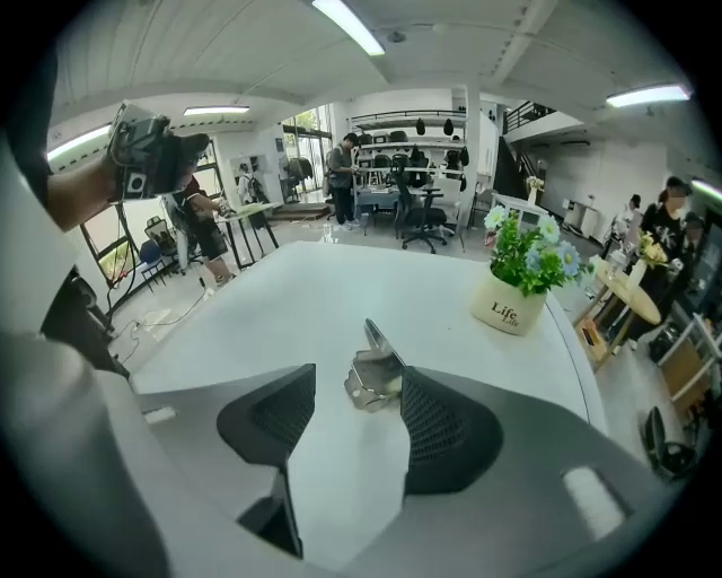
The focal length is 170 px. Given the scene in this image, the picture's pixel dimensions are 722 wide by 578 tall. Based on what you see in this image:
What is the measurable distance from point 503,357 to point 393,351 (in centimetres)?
16.8

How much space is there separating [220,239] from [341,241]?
167.0 centimetres

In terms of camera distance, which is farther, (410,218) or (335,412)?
(410,218)

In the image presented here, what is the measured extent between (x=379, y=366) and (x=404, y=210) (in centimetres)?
218.8

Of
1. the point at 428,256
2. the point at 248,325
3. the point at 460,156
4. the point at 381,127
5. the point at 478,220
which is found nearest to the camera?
the point at 248,325

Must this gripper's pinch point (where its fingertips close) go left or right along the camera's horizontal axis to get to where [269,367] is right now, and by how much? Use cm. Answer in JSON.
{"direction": "left", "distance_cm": 12.0}

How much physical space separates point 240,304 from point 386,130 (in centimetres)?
369.5

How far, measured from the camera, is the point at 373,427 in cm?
15.2

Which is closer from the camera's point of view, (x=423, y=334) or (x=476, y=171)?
(x=423, y=334)

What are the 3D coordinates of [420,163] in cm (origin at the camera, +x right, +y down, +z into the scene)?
(112.1, -212.8, 256.5)

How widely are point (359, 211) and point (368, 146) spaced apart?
49.20 inches

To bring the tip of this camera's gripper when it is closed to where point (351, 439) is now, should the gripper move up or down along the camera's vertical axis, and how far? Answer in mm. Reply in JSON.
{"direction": "down", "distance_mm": 111}

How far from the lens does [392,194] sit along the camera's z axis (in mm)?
2186

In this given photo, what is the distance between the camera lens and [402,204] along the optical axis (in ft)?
6.807

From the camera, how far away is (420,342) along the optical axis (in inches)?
9.26

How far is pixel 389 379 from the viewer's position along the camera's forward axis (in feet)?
0.530

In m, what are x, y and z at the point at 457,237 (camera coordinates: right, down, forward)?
(1.578, -0.716, 2.414)

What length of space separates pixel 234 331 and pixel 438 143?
318.5 cm

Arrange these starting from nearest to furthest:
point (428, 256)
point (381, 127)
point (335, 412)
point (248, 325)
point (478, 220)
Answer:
1. point (335, 412)
2. point (248, 325)
3. point (428, 256)
4. point (381, 127)
5. point (478, 220)

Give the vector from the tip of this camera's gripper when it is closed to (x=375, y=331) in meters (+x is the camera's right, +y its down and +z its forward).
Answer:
(0.034, 0.019, 0.142)

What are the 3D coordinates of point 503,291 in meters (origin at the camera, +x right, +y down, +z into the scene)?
(0.213, 0.013, 0.204)

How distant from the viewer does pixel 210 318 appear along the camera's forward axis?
0.299 m

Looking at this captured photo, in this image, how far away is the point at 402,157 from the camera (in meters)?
2.532

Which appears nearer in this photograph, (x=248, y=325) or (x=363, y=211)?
(x=248, y=325)

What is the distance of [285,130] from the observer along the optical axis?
13.663ft

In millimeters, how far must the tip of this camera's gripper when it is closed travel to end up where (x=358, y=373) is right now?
62

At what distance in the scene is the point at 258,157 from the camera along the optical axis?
12.171 feet
